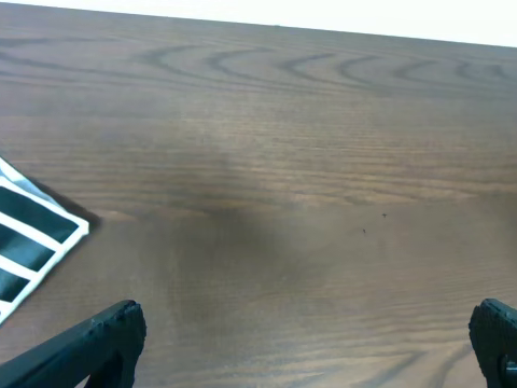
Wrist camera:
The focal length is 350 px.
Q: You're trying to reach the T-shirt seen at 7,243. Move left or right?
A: left
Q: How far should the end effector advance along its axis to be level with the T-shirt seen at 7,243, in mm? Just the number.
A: 165
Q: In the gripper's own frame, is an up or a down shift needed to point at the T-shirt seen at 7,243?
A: down
